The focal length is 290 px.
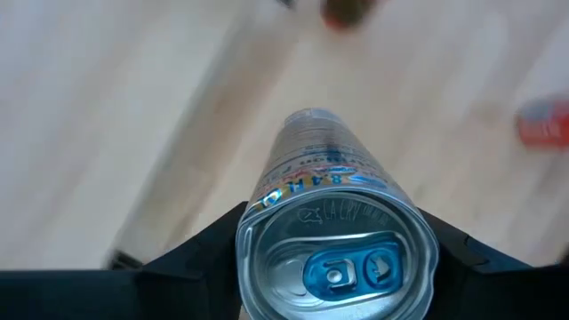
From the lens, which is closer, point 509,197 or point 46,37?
point 46,37

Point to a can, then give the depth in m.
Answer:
(331, 232), 0.070 m

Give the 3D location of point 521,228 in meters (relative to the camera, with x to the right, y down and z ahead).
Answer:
(0.329, 0.093, 0.400)

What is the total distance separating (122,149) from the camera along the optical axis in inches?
14.62

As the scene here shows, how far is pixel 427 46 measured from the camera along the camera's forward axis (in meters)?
0.374

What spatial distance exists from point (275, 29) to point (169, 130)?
0.615 ft

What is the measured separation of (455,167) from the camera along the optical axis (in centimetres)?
38.9

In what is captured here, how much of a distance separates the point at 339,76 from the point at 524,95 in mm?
253

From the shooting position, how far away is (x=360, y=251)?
0.070 m

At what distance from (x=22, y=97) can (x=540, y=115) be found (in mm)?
648

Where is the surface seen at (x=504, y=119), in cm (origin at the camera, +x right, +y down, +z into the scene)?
(29.4, -5.9, 38.6)

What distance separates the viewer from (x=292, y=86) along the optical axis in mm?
373

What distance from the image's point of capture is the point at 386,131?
0.381 m

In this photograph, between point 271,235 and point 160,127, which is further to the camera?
point 160,127

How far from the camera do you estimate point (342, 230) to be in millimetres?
70

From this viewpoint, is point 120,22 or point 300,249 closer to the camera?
point 300,249

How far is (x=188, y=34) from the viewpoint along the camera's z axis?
0.363 meters

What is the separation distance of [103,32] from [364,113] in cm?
34.8
